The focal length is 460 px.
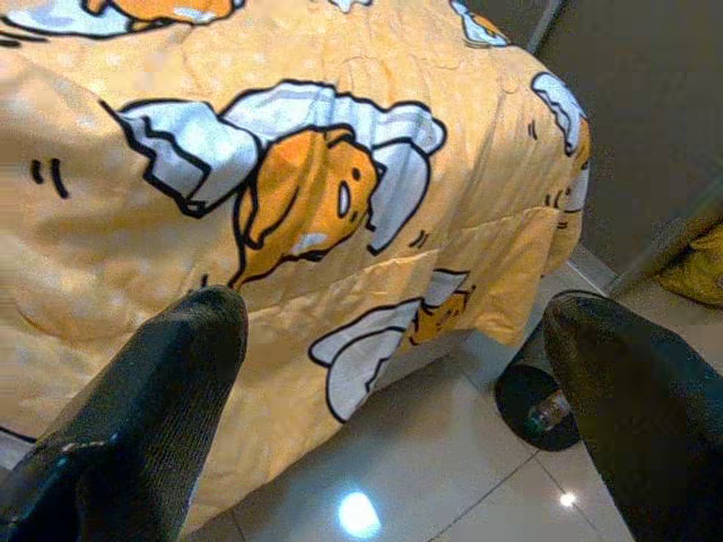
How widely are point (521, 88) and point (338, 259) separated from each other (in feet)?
1.142

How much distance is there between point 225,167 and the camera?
13.08 inches

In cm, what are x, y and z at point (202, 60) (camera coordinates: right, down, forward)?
(-12.9, -16.8, 37.3)

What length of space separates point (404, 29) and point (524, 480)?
2.708 ft

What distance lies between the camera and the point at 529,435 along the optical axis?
94.4 centimetres

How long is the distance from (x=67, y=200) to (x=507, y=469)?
89.0 centimetres

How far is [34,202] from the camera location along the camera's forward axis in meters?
0.281

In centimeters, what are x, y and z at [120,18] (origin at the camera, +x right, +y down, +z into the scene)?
(-19.1, -19.6, 36.3)

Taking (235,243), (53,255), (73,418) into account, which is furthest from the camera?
(235,243)

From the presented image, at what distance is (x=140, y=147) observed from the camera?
0.290 m

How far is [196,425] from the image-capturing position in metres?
0.075

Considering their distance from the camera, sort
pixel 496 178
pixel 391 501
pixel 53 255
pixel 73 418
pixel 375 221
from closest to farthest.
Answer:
pixel 73 418 < pixel 53 255 < pixel 375 221 < pixel 496 178 < pixel 391 501

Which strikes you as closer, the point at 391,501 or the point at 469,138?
the point at 469,138

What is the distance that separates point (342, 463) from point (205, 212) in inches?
25.05

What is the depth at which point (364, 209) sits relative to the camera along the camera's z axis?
43.6 centimetres

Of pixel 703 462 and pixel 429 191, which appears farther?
pixel 429 191

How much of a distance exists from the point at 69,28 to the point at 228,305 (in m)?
0.350

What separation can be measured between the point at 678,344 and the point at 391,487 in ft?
2.776

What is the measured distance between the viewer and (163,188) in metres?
0.307

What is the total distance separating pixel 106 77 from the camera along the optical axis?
0.323 m

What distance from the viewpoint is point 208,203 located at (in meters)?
0.339

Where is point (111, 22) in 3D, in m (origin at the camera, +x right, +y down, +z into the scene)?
(-0.194, -0.190, 0.357)

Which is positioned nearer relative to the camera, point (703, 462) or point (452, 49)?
point (703, 462)
